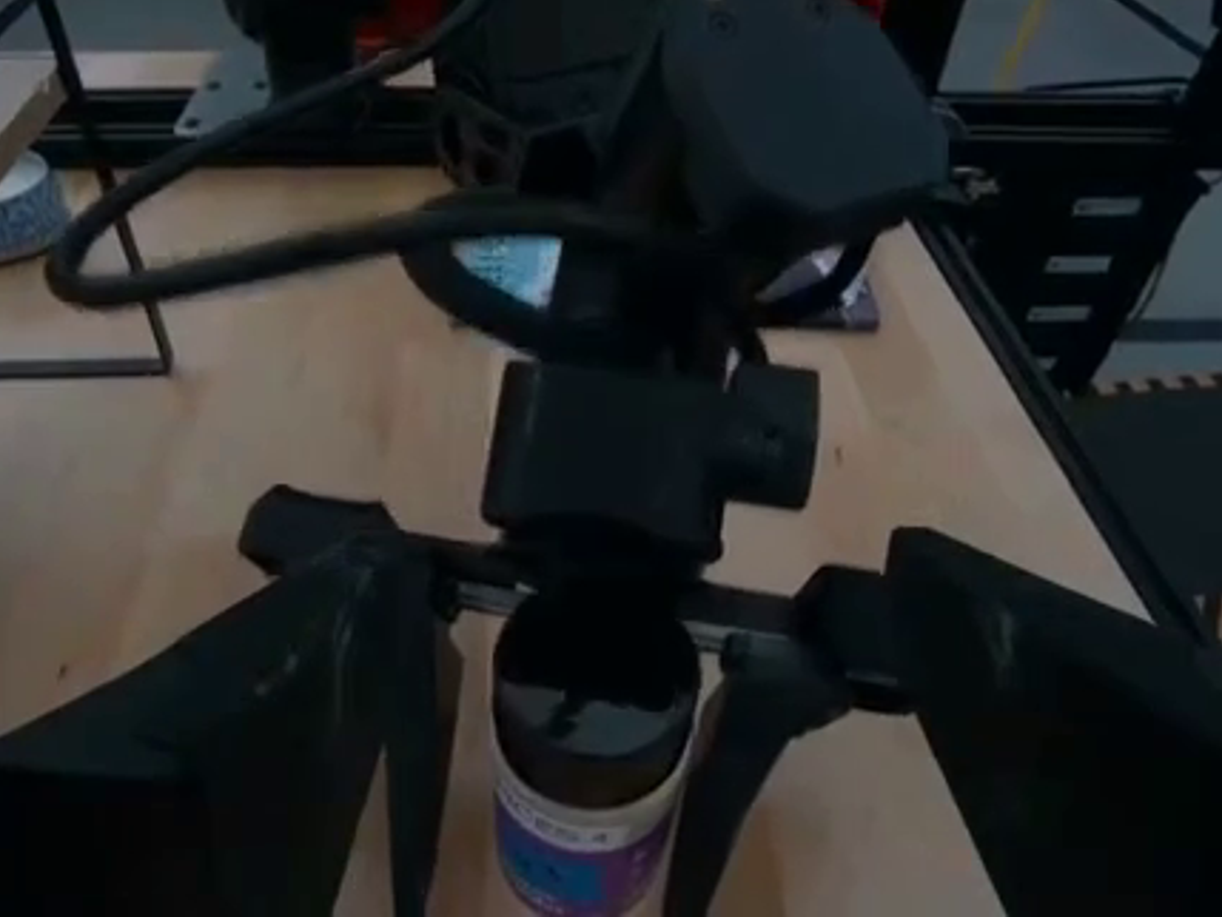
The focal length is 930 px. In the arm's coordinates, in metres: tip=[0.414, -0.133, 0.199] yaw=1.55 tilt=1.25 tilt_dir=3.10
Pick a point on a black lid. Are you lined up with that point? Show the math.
Black lid: pixel (596, 662)
Where the gripper would land if it went straight down: below the image
Gap right in the image ≈ 0.000 m
Gap up in the image ≈ 0.048 m
Image right, in the arm's axes = (cos(yaw), sin(yaw)) = (cos(1.55), sin(1.55)) = (0.021, 1.000)
Image up, in the arm's axes = (-sin(yaw), cos(yaw)) = (-1.000, 0.021)
Move = gap right × image right + gap up × image up = 0.000 × (0.021, 1.000) + 0.048 × (-1.000, 0.021) = (-0.048, 0.001) m
Target = tip + move = (0.414, -0.133) + (-0.048, 0.001) = (0.366, -0.132) m
Length of the move = √((-0.048)² + 0.001²) = 0.048 m
Lined up (within 0.02 m)? 0.048 ≥ 0.02, so no
